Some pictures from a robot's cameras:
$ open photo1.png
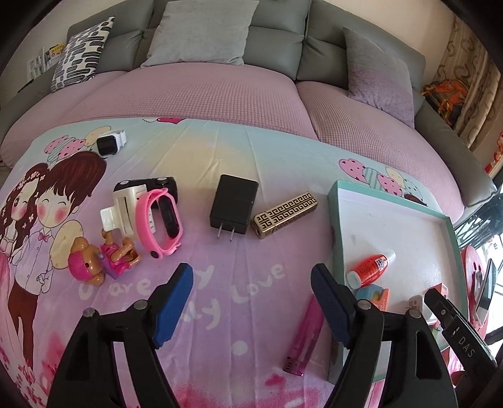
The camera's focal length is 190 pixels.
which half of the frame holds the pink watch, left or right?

left

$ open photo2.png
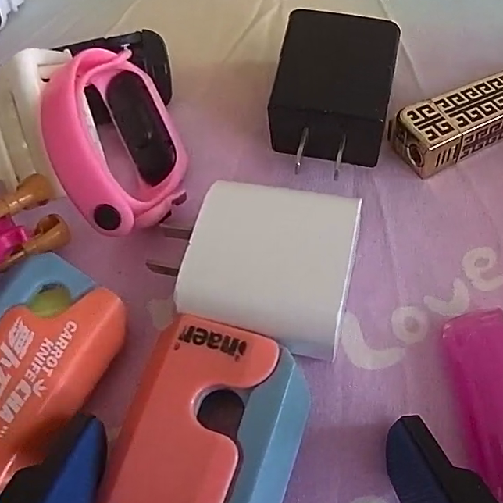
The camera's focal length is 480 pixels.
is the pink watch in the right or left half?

left

